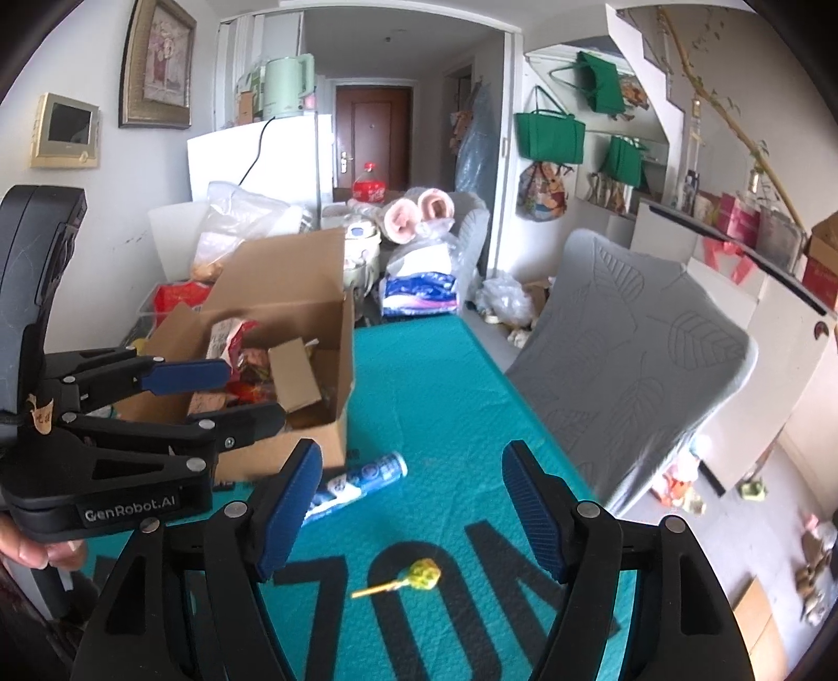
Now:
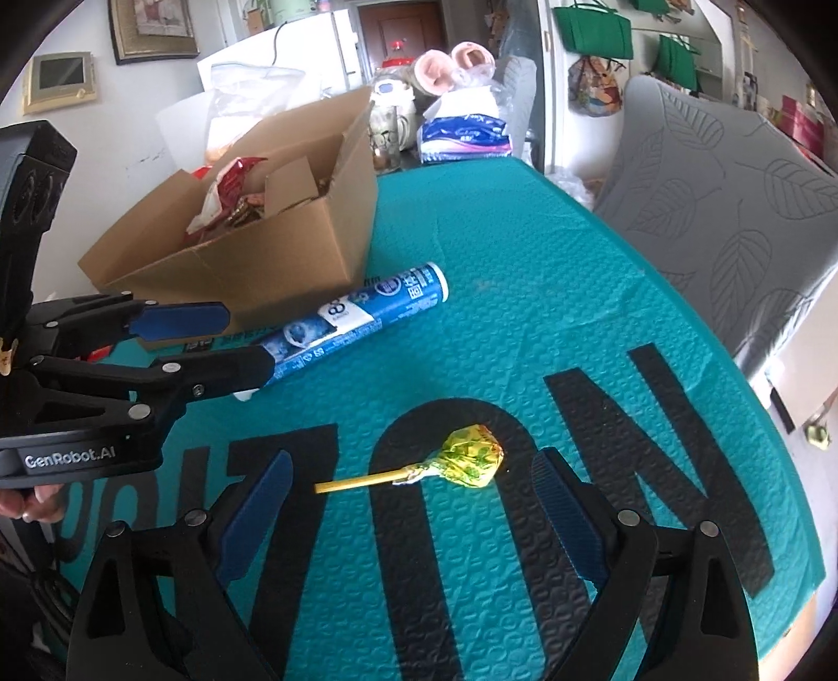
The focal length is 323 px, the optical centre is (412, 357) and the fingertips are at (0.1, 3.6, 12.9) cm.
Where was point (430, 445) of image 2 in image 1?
[400, 568]
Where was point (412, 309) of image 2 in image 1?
[385, 484]
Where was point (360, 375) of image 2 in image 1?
[355, 525]
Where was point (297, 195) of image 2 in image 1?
[303, 392]
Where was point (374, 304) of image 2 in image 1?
[362, 484]
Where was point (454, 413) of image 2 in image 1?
[412, 549]
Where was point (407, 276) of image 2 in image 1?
[382, 465]
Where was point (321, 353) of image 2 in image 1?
[330, 512]
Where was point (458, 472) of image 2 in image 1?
[418, 583]
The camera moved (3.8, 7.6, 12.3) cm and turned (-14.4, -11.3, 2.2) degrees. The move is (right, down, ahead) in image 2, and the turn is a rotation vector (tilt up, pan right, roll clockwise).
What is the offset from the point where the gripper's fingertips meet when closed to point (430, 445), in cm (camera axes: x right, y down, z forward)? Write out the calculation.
Match in image 1: (400, 568)
Lens distortion: large, but it has little effect on this depth
With the camera's turn undone = (400, 568) rotated by (14.4, 11.3, -2.2) degrees = (468, 468)
Shift in x = 468 - 430 = 38 px
Pixels from centre = 468 - 412 = 56 px
Depth = (focal length · move right - pixels from centre · move ahead) / shift = (323 · 3.8 - 56 · 12.3) / 38 = (1227.4 - 688.8) / 38 = 538.6 / 38 = 14.2 cm
Right of the camera = (x - centre x) · depth / focal length = (430 - 412) · 14.2 / 323 = 0.8 cm
Down from the camera = (y - centre y) · depth / focal length = (445 - 357) · 14.2 / 323 = 3.9 cm
From the fingertips = (right, down, depth) - fingertips = (0.8, 3.9, 14.2) - (0.1, 3.6, 12.9) = (0.7, 0.3, 1.3) cm
Between the fingers? maybe
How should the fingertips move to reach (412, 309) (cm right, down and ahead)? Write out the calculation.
Match in image 1: (385, 484)
Lens distortion: too large to triangulate
Depth by eye ≈ 19.7 cm
Right of the camera = (x - centre x) · depth / focal length = (412 - 412) · 19.7 / 323 = 0.0 cm
Down from the camera = (y - centre y) · depth / focal length = (309 - 357) · 19.7 / 323 = -2.9 cm
From the fingertips = (right, down, depth) - fingertips = (0.0, -2.9, 19.7) - (0.1, 3.6, 12.9) = (-0.1, -6.5, 6.8) cm
Between the fingers? no
